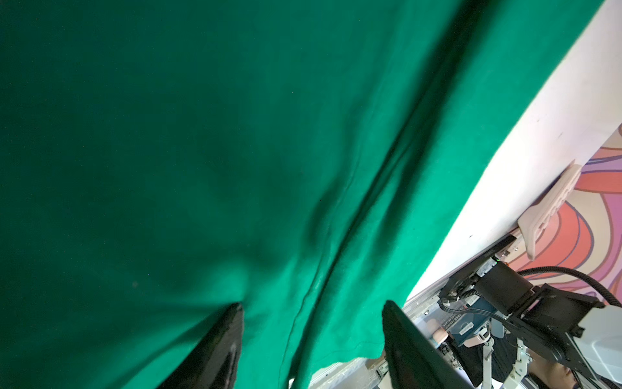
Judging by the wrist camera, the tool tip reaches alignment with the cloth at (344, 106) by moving up.
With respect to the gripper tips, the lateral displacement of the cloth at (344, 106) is 0.010 meters right.
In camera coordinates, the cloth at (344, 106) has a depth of 0.063 meters.
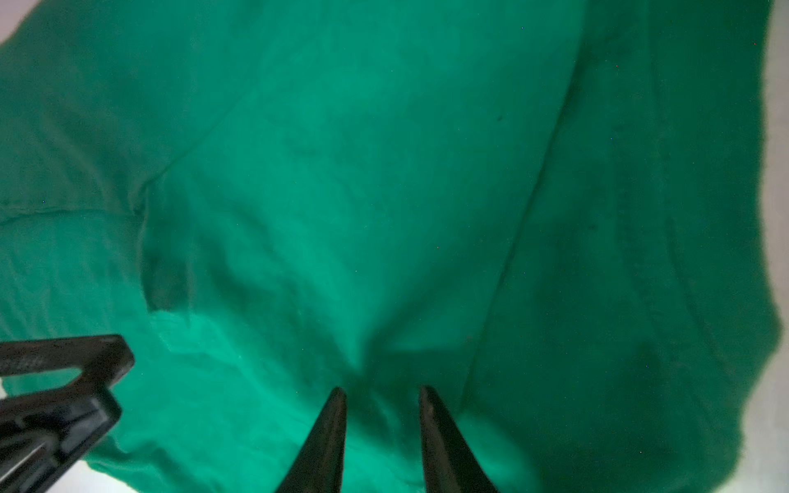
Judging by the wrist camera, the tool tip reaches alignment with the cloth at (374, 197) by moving up.
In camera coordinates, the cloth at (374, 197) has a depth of 0.096 meters.
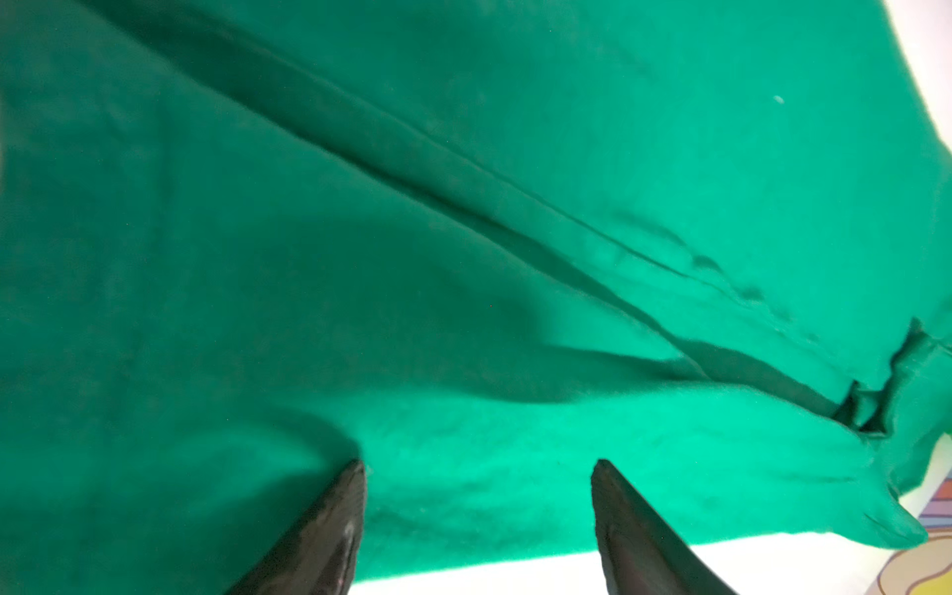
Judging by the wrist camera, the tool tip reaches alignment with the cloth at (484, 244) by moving up.
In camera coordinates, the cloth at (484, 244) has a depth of 0.094 meters.
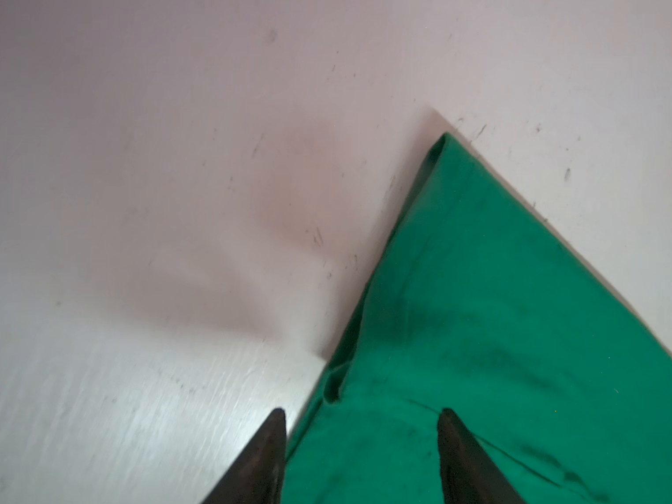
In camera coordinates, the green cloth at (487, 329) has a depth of 0.151 meters.
